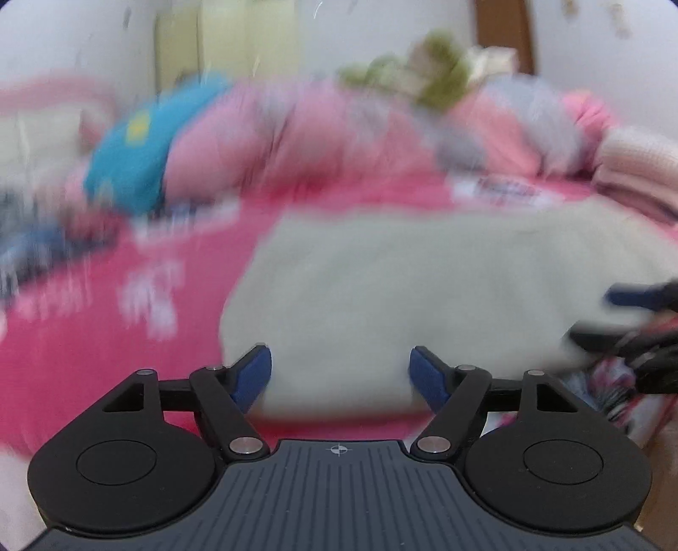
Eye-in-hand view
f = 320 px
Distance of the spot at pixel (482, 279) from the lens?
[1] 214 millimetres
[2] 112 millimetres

[1]

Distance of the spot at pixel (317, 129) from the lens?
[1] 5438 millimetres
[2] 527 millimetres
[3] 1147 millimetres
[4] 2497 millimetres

[2]

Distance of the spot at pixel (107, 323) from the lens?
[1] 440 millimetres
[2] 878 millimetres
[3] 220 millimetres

[3]

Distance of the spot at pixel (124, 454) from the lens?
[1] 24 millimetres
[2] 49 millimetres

[2]

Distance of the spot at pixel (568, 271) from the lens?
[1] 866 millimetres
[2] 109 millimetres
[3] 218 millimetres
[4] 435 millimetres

[3]

